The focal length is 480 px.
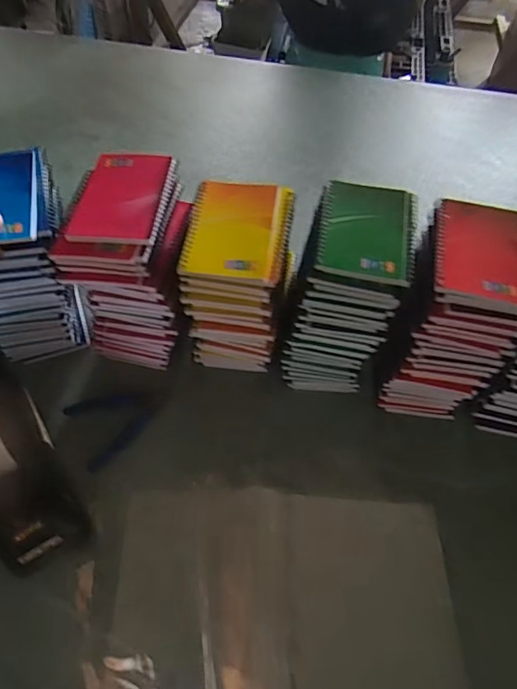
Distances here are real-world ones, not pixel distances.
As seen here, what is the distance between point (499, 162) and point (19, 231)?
848 mm

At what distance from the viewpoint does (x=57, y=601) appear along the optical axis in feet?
1.445

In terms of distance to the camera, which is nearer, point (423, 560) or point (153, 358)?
point (423, 560)

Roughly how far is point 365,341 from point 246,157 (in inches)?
20.61

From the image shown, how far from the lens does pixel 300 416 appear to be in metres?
0.560

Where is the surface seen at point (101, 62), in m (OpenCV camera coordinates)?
(-0.355, -0.636, 1.069)

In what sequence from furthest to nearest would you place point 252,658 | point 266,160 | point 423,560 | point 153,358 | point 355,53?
1. point 355,53
2. point 266,160
3. point 153,358
4. point 423,560
5. point 252,658

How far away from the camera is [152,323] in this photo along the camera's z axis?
512 mm

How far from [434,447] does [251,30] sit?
2.202 m

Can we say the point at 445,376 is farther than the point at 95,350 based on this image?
No

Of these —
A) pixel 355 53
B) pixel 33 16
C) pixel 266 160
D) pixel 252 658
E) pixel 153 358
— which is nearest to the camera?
pixel 252 658

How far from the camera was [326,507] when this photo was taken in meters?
0.506

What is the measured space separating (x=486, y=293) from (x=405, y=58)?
246.5 centimetres

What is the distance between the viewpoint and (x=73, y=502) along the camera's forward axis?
485mm

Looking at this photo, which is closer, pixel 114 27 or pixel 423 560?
pixel 423 560

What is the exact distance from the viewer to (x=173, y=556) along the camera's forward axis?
1.528 feet

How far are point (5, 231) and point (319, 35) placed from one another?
1.622 m

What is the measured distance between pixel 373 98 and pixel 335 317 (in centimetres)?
71.6

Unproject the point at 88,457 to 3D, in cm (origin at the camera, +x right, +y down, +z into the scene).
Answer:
(-18.6, 12.4, 51.8)

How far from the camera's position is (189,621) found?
43.1 centimetres

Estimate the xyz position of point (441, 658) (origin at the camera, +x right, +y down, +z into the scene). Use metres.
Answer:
(0.168, 0.289, 0.442)

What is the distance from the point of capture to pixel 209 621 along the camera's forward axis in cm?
42.8

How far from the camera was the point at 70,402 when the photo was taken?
0.547 meters
